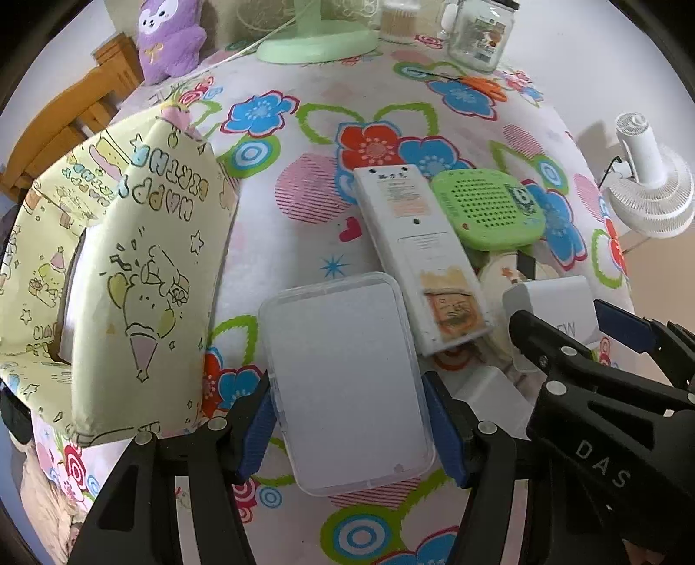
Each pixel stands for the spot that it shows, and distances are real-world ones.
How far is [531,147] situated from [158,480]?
35.7 centimetres

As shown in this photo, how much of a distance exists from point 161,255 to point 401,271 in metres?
0.11

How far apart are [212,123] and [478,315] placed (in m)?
0.29

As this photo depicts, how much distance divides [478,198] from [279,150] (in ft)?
0.52

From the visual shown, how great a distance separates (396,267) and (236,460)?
0.359ft

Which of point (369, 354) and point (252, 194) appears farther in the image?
point (252, 194)

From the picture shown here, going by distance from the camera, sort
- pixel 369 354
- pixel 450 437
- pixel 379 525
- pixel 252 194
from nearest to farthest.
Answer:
pixel 450 437 → pixel 369 354 → pixel 379 525 → pixel 252 194

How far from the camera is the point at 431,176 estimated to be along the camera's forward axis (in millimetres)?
180

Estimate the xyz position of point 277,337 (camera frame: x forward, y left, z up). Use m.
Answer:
(0.097, 0.027, -0.013)

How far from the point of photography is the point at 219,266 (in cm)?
15.4

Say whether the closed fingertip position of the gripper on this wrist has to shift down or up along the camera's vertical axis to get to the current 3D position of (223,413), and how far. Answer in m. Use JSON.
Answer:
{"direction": "down", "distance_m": 0.032}

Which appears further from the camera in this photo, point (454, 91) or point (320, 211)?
point (454, 91)

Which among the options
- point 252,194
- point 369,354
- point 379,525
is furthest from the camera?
point 252,194

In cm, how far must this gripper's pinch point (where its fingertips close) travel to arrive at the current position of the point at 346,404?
3.9

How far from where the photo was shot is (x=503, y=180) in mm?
171

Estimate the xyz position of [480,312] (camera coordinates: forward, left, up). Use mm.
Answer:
(127, -68, -5)

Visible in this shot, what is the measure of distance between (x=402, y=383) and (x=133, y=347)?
105mm

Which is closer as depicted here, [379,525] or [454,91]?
[379,525]

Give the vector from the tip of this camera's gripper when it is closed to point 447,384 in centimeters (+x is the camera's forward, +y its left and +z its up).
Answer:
(1.5, -5.8, -1.3)

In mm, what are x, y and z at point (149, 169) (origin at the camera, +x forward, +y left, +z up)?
(75, 81, 54)

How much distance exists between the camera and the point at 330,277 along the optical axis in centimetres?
15.9

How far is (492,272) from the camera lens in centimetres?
15.3

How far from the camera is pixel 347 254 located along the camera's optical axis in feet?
0.54

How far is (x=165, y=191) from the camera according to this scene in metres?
0.09

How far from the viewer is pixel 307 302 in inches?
3.91

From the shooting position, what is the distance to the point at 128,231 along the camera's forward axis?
0.233 ft

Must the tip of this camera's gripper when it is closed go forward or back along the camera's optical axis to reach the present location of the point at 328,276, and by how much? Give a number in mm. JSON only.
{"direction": "forward", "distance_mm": 29}
